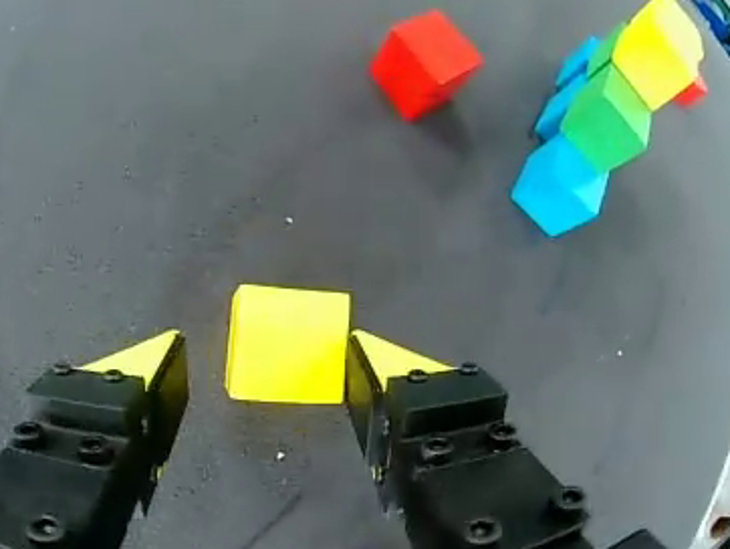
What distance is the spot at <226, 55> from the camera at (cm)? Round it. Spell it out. fifteen centimetres
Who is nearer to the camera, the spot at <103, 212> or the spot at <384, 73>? the spot at <103, 212>
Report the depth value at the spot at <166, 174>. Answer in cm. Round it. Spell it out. thirteen centimetres
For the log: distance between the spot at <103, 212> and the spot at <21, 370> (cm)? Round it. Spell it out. six centimetres
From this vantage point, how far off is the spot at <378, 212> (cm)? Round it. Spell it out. fifteen centimetres
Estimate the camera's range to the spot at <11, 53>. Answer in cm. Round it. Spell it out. eleven centimetres
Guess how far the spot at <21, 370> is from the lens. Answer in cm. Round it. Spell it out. ten centimetres
